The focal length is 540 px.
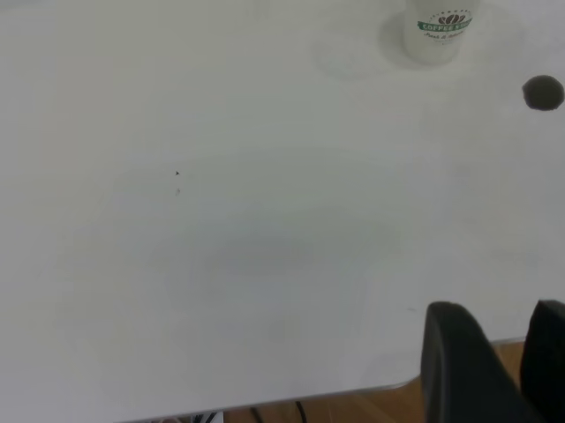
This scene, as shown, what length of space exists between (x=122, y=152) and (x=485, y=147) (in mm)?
378

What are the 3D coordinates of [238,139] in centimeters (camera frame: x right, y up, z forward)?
(-5.3, 8.4, 57.6)

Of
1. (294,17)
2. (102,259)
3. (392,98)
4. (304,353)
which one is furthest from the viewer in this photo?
(294,17)

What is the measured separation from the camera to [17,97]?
61.1 centimetres

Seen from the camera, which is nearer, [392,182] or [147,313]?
[147,313]

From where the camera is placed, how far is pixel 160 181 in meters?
0.56

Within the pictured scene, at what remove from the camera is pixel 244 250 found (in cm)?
51.9

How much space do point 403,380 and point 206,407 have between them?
0.553 ft

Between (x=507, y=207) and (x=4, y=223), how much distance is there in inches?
19.44

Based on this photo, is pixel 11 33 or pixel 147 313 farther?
pixel 11 33

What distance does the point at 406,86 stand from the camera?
59.9 cm

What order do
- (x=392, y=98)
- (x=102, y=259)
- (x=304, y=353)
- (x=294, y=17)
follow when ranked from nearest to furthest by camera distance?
(x=304, y=353), (x=102, y=259), (x=392, y=98), (x=294, y=17)

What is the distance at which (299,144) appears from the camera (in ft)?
1.87

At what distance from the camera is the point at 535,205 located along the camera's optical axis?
1.737ft

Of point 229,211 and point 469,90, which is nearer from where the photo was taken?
point 229,211

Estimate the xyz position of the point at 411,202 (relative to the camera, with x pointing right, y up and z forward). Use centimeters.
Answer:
(12.2, 1.6, 53.6)

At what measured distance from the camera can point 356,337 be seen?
0.48 metres

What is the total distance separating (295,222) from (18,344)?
274mm

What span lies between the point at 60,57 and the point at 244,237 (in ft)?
1.06

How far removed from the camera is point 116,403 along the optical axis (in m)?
0.46

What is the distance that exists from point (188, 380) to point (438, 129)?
0.35 metres

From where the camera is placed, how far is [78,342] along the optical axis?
1.594 ft

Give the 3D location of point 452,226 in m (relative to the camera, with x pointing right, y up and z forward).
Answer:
(0.158, -0.009, 0.523)
